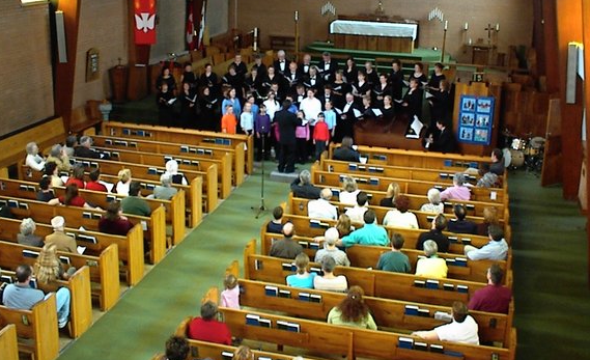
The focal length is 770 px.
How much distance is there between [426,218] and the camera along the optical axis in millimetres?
10141

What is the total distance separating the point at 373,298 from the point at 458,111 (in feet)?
26.7

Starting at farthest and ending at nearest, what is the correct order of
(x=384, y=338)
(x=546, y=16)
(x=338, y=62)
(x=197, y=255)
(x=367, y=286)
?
(x=338, y=62), (x=546, y=16), (x=197, y=255), (x=367, y=286), (x=384, y=338)

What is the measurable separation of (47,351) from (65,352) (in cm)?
37

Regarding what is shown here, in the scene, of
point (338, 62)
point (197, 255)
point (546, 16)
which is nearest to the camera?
point (197, 255)

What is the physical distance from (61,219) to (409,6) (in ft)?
54.7

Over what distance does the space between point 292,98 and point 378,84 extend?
5.88ft

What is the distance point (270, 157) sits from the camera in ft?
50.0

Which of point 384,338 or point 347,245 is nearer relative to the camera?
point 384,338

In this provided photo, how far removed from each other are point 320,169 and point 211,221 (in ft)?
6.61

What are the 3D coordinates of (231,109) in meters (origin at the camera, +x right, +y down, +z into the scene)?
(-1.16, -1.29, 14.17)

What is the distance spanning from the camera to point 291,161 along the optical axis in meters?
13.9

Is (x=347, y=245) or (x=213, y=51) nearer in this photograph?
(x=347, y=245)

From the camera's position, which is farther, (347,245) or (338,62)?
(338,62)

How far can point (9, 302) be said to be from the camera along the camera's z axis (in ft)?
24.5

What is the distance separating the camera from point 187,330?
22.9ft

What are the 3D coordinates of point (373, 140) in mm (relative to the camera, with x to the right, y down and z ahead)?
(1584, -792, 15590)

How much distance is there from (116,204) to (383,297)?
3417 mm

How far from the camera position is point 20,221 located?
31.2 ft

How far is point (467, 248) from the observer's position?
9.07m

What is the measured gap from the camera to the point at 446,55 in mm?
22323

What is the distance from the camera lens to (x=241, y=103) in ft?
53.6

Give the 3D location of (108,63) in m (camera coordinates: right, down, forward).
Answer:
(-4.18, -2.60, 17.30)
